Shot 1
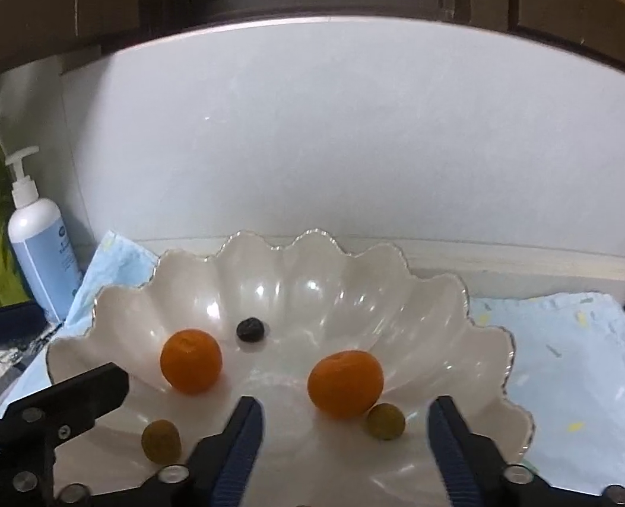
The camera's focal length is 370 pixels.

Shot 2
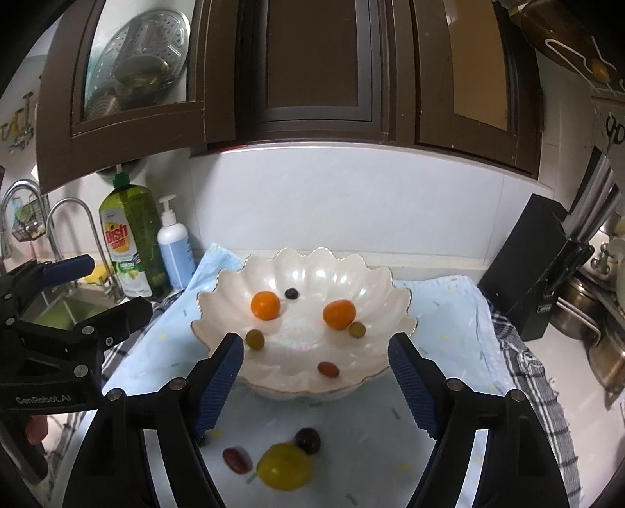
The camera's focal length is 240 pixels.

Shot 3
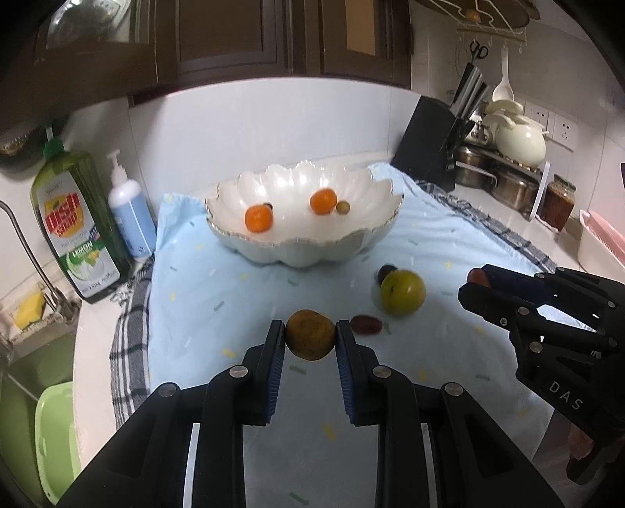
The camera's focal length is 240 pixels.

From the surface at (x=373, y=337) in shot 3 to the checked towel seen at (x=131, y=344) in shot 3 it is 26 cm.
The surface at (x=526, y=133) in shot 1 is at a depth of 25 cm.
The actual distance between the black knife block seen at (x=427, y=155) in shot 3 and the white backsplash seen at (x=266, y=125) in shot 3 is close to 37 cm.
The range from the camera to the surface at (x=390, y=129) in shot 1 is 27 cm.
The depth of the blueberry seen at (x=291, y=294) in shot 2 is 39 cm.
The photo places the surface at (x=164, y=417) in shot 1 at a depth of 22 cm.
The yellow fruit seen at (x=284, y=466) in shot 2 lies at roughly 14 cm from the camera.
